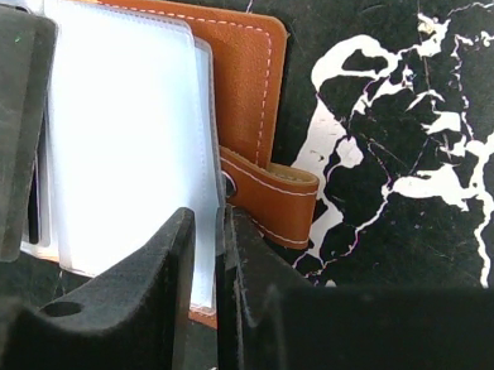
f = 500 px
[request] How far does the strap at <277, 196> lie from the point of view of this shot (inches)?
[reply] 5.4
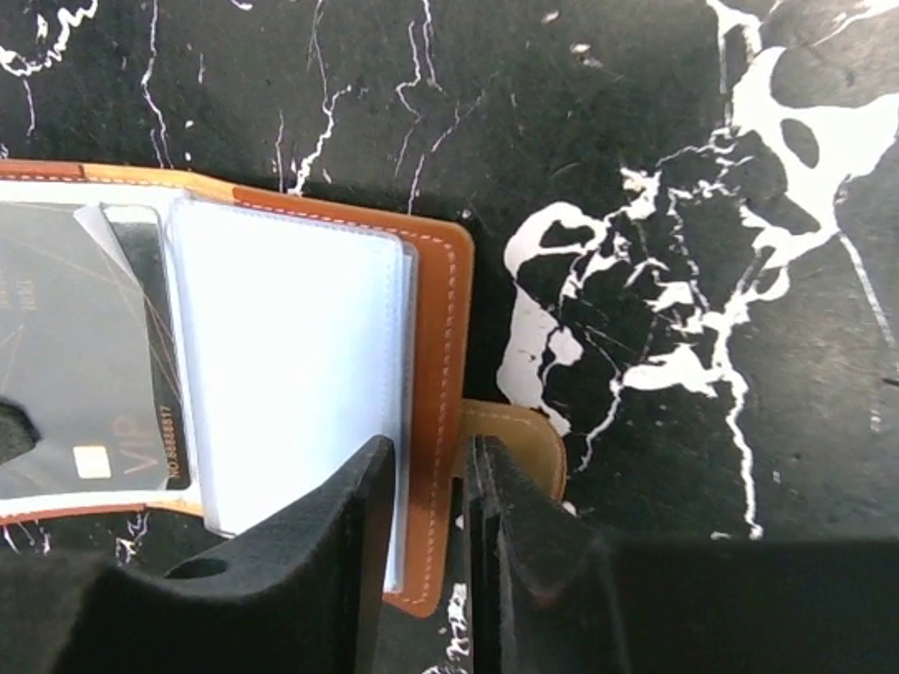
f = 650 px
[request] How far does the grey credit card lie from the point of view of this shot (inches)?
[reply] 6.3
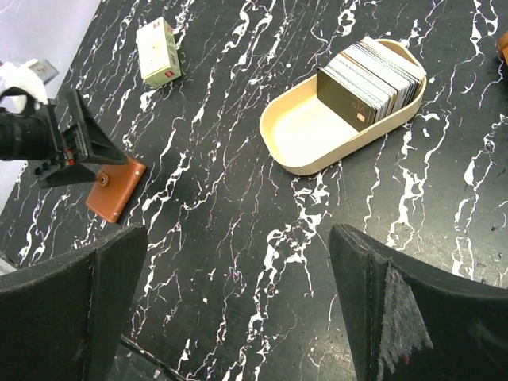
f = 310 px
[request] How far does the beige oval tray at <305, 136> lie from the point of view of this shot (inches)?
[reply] 16.0
